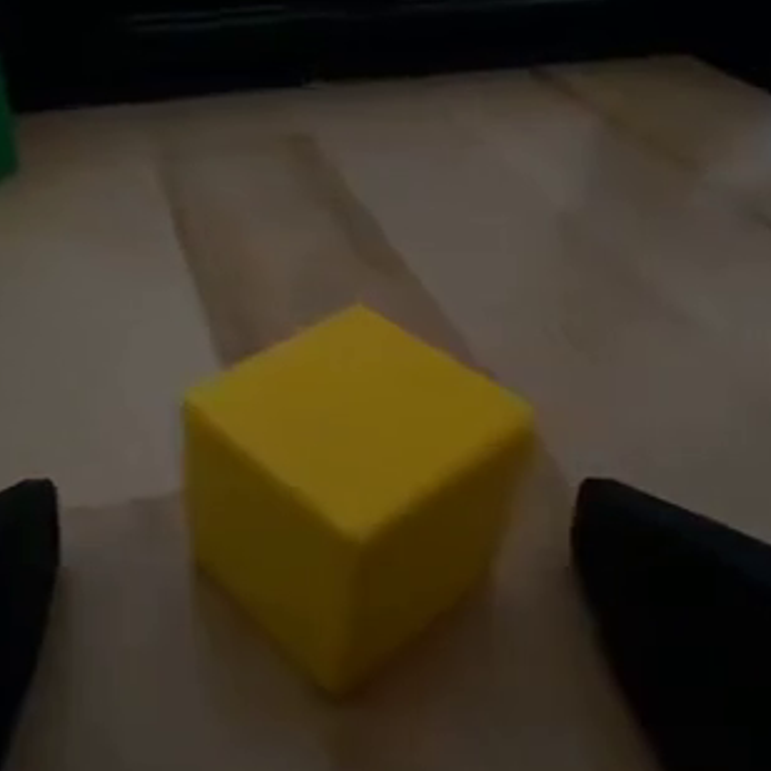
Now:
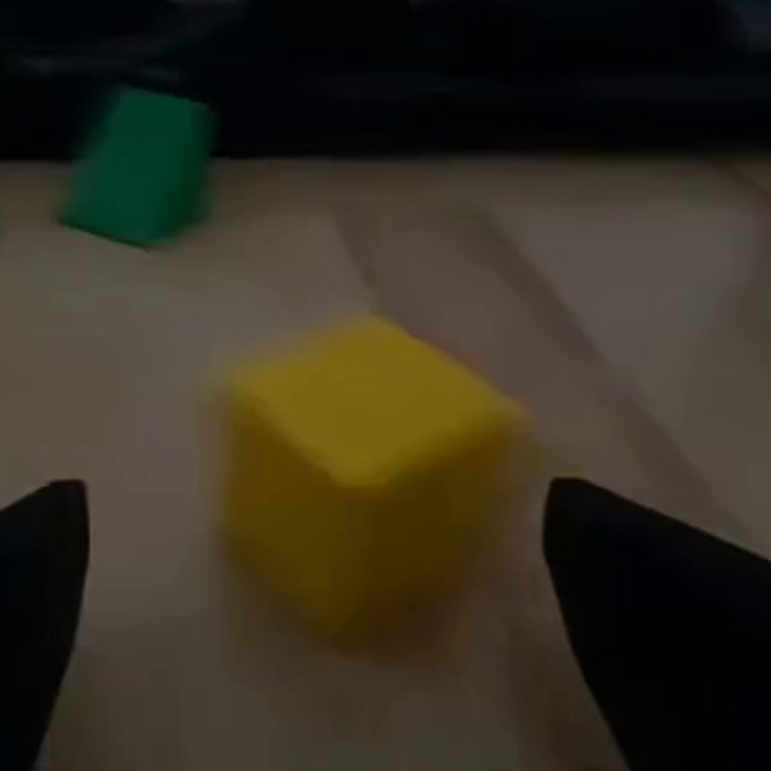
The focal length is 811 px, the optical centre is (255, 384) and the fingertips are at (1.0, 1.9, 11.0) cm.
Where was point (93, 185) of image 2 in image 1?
out of view
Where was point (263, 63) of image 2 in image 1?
[62, 7]
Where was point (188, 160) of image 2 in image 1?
out of view
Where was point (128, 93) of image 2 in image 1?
out of view
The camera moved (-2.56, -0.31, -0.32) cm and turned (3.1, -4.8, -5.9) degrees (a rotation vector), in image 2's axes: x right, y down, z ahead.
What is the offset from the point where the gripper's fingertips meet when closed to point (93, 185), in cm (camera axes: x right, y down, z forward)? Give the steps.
In image 1: out of view, so can't triangulate
Estimated depth ≈ 21.7 cm
Right of the camera = (x - centre x) · depth / focal length = (93 - 255) · 21.7 / 811 = -4.3 cm
Down from the camera = (y - centre y) · depth / focal length = (185 - 384) · 21.7 / 811 = -5.3 cm
From the fingertips = (right, down, depth) - fingertips = (-4.3, -5.3, 21.7) - (1.0, 1.9, 11.0) = (-5.3, -7.2, 10.7) cm
Would closing now pinch that exact spot? no
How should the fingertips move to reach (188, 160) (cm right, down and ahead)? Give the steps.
In image 1: out of view, so can't triangulate
Estimated depth ≈ 21.8 cm
Right of the camera = (x - centre x) · depth / focal length = (188 - 255) · 21.8 / 811 = -1.8 cm
Down from the camera = (y - centre y) · depth / focal length = (160 - 384) · 21.8 / 811 = -6.0 cm
From the fingertips = (right, down, depth) - fingertips = (-1.8, -6.0, 21.8) - (1.0, 1.9, 11.0) = (-2.8, -7.9, 10.8) cm
Would closing now pinch that exact spot? no
